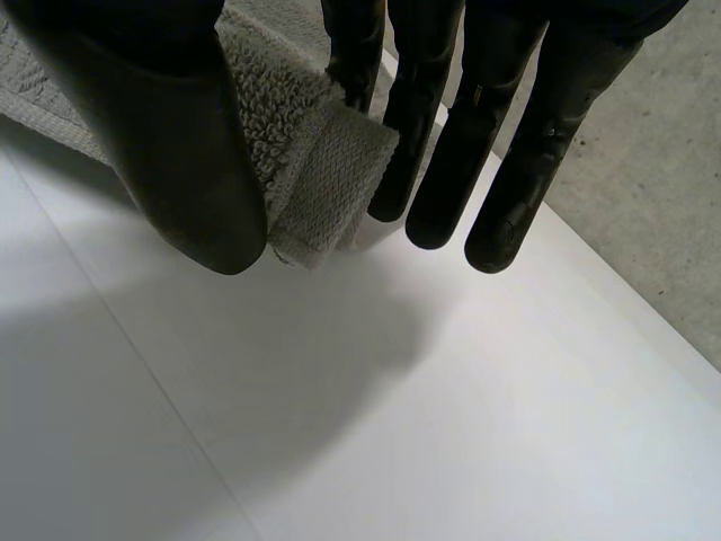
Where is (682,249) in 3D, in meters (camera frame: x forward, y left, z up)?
(0.488, -0.361, 0.019)

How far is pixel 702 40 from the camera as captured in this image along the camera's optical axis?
17.50 inches

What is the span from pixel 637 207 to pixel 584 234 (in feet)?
0.204

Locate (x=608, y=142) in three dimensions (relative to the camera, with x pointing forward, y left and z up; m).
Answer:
(0.505, -0.289, 0.142)

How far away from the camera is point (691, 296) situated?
1.614 feet

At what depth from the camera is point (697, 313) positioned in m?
0.492

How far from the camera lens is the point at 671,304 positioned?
0.503m

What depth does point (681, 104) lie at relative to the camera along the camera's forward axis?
0.463 m

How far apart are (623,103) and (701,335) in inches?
10.81

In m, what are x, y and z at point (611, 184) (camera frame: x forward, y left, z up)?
(0.512, -0.296, 0.096)

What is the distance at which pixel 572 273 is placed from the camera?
42.5 cm

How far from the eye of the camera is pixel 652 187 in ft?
1.611

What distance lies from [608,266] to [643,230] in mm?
55

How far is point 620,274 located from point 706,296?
0.283 feet

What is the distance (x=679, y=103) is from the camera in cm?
46.4

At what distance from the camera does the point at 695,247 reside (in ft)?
1.579
